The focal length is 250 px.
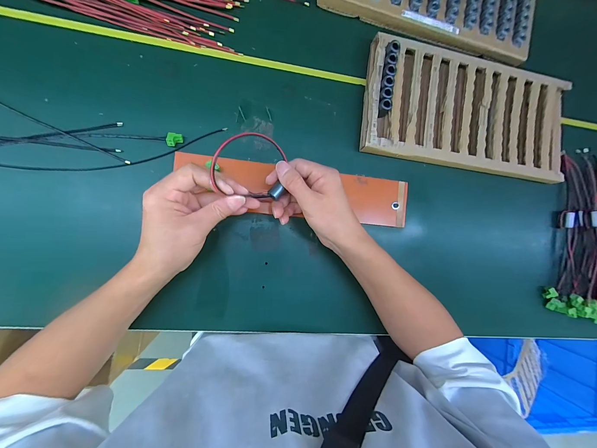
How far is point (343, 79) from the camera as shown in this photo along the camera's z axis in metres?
0.391

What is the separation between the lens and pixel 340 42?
398 mm

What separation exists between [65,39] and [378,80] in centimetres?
42.3

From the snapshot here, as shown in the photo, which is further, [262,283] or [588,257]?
[588,257]

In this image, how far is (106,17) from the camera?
0.331 m

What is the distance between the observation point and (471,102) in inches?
15.90

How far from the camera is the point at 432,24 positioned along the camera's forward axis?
392 mm

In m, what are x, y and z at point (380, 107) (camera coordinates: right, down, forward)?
(0.123, -0.174, 0.375)

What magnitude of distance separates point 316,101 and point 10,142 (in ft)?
1.328

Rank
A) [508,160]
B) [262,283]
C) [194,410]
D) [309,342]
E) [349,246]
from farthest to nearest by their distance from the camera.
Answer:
[508,160] > [262,283] > [309,342] > [349,246] > [194,410]

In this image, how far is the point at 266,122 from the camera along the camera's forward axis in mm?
371

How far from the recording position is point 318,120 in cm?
38.4

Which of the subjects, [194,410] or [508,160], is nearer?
[194,410]

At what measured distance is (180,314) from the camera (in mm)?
343

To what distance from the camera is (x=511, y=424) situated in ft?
0.797

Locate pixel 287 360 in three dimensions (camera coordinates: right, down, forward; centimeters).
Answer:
(-1.3, 15.6, 28.7)

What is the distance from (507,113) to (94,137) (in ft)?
2.058

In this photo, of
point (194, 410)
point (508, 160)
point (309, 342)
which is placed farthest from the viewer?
point (508, 160)

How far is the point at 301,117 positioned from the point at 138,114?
227mm

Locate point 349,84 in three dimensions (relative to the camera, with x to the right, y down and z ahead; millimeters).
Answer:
(80, -220, 395)

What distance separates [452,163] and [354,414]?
0.378 meters

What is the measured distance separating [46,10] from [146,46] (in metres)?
0.115
